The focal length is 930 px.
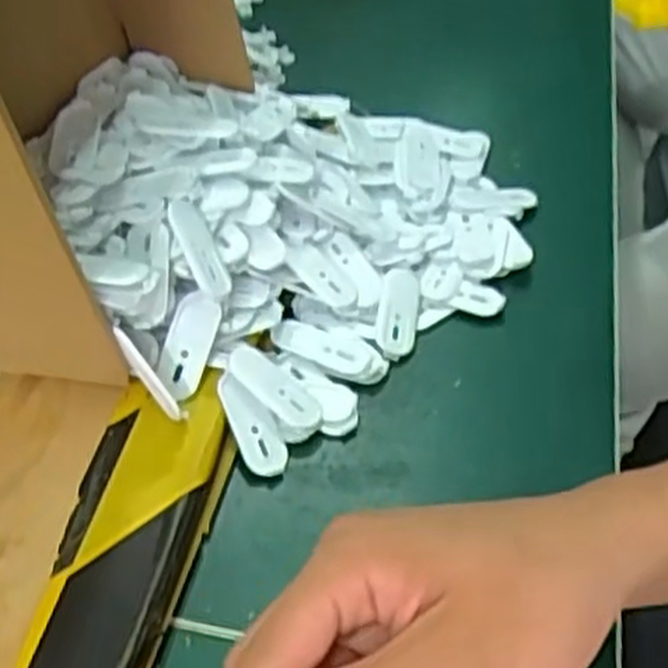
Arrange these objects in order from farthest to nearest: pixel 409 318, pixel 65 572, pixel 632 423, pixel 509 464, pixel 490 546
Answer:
1. pixel 632 423
2. pixel 409 318
3. pixel 509 464
4. pixel 65 572
5. pixel 490 546

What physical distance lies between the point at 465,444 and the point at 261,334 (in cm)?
10.4

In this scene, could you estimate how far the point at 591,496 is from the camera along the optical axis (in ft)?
1.013

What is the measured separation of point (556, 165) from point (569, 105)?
6.9 centimetres

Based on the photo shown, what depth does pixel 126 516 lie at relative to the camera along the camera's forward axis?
1.187 feet

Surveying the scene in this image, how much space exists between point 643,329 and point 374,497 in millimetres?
403

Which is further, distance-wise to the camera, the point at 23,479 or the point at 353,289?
the point at 353,289

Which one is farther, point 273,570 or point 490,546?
point 273,570

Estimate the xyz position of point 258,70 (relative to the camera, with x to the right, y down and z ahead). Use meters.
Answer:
(-0.050, -0.173, 0.602)

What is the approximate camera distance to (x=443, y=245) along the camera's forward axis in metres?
0.472

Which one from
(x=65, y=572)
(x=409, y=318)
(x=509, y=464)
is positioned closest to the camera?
(x=65, y=572)

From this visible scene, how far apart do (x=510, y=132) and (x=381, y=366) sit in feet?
0.679

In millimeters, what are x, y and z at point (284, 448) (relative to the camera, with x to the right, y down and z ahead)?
(-21, 48, 400)

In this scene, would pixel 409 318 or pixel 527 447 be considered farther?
pixel 409 318

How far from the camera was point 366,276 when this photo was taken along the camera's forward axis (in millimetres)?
459

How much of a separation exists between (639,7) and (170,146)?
434mm

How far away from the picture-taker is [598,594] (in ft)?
0.910

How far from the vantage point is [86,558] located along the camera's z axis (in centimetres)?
35.1

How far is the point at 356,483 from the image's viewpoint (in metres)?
0.393

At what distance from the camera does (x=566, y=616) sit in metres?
0.271

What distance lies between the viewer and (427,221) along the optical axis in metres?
0.487

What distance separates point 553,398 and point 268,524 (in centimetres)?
14.2

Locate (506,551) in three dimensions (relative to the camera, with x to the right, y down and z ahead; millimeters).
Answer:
(49, 61, 271)
